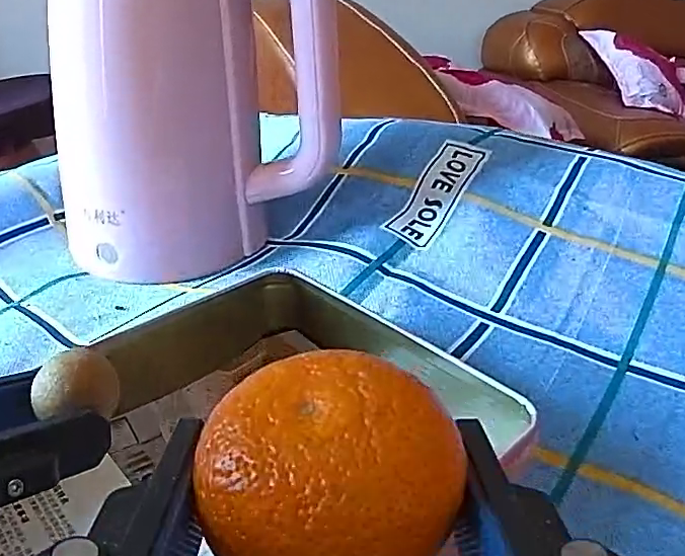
1. Distance of point (20, 289) from the lens?
About 35.4 centimeters.
2. Distance of point (512, 143) from the lens?
About 42.8 centimeters.
3. Distance of point (225, 278) from the lens?
About 37.6 centimeters.
4. Distance of point (184, 316) from the lens?
About 26.5 centimeters.
